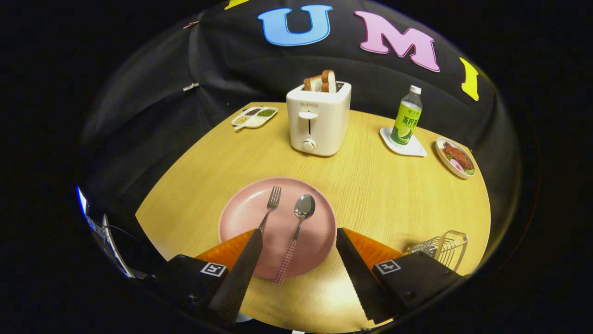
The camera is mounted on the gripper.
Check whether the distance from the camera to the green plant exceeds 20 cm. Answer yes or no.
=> Not visible.
Need depth of pixel [368, 112] from the camera. Report lengths in centimetres.
=> 57.3 cm.
The table located at [394, 194] — depth in centimetres?
=> 27.2 cm.
Can you see the pink plate? Answer yes or no.
=> Yes.
Estimate how far the white toaster located at [318, 123] lies from pixel [255, 96] in the physical scene. Report lengths in centimetres.
=> 59.1 cm.
